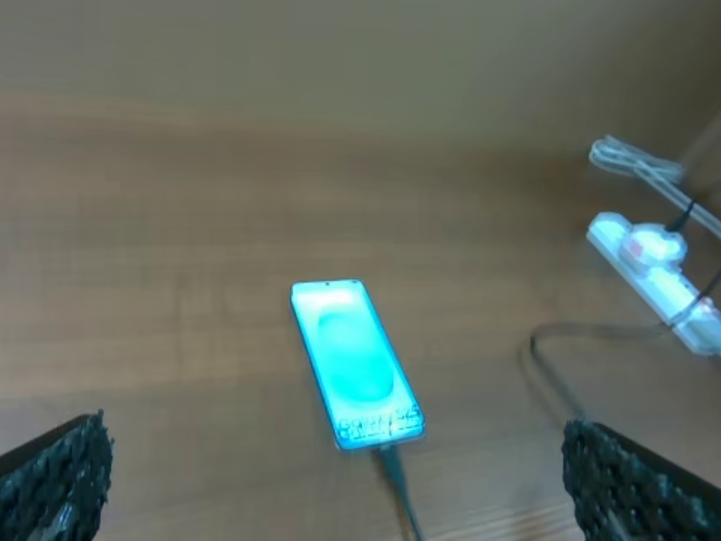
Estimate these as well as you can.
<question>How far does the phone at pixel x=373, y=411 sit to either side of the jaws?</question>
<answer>0.019 meters right or so.</answer>
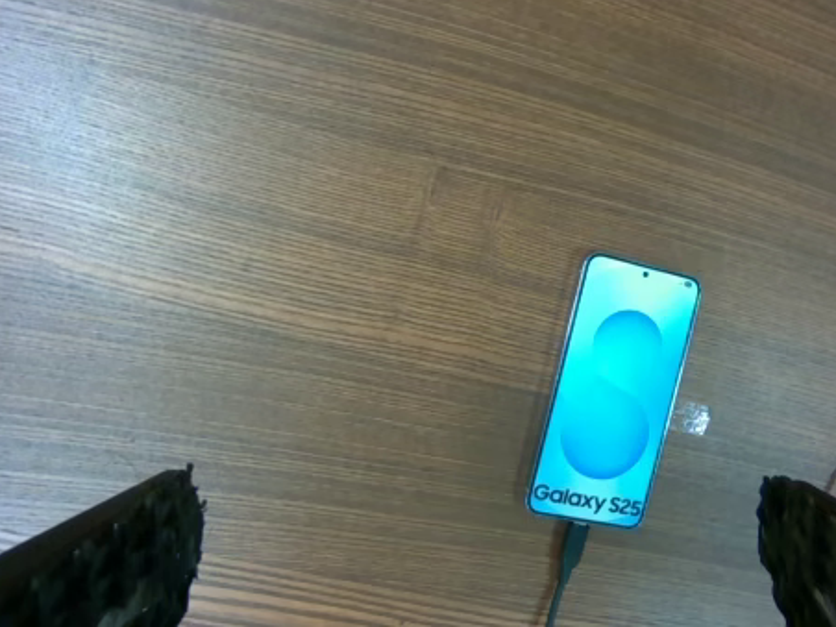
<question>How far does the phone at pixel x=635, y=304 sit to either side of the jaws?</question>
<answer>0.078 meters right or so.</answer>
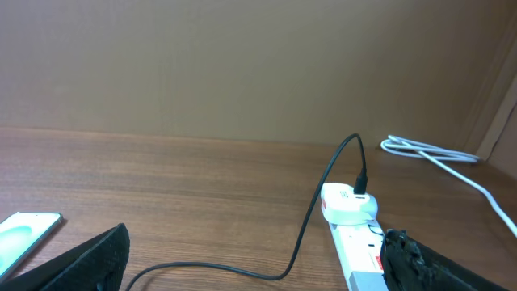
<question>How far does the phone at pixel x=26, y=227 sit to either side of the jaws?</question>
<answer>0.296 meters left or so.</answer>
